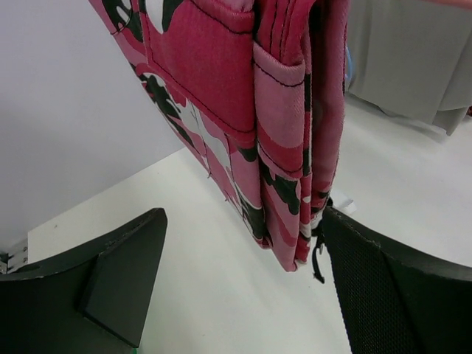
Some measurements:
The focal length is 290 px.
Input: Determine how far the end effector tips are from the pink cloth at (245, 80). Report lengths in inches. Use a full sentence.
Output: The Euclidean distance from the gripper fingertips to the pink cloth at (245, 80) is 2.6 in.
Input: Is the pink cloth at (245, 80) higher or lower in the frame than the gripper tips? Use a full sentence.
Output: In the frame, the pink cloth at (245, 80) appears higher than the gripper tips.
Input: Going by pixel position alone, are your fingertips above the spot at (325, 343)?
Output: Yes.
